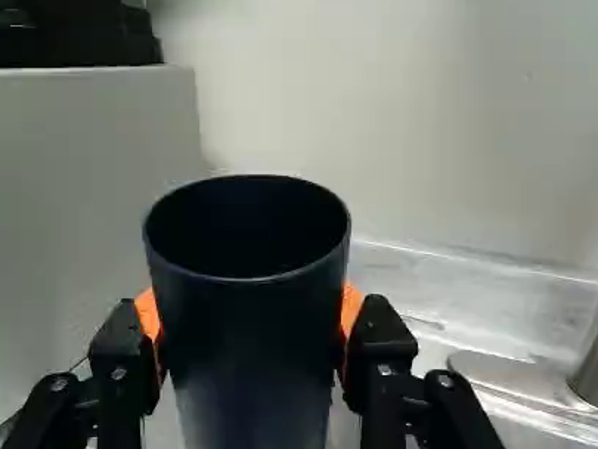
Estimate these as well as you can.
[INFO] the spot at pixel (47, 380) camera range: 11.1 cm.
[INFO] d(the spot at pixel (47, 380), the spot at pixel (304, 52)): 46.0 cm.
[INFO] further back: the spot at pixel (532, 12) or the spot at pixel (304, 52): The spot at pixel (304, 52).
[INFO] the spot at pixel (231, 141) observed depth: 54.8 cm.
